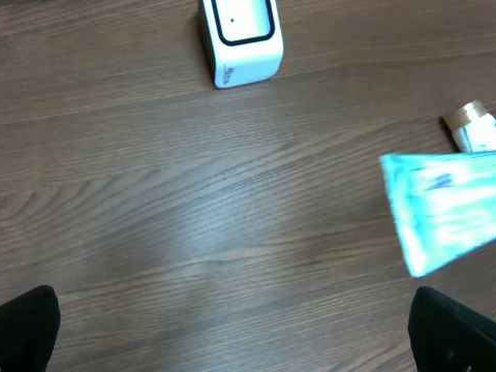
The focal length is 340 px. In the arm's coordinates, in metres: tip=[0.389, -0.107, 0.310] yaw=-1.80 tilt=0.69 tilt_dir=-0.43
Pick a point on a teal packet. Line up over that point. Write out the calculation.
Teal packet: at (469, 197)
Where the gripper would land: (184, 272)
Gap right in the picture ~ 0.194 m
Gap up in the picture ~ 0.059 m
Picture right, in the arm's axes = (cos(yaw), sin(yaw)) = (cos(-1.80), sin(-1.80)) = (-0.227, -0.974)
Picture up, in the arm's axes = (-sin(yaw), cos(yaw)) = (0.974, -0.227)
Move = gap right * picture right + gap up * picture up = 0.194 * (-0.227, -0.974) + 0.059 * (0.974, -0.227) = (0.013, -0.202) m
Goal = tip + move = (0.389, -0.107) + (0.013, -0.202) = (0.402, -0.309) m
Length of the move = sqrt(0.013**2 + (-0.202)**2) = 0.202 m
Lined up already (within 0.02 m)? 0.202 >= 0.02, so no
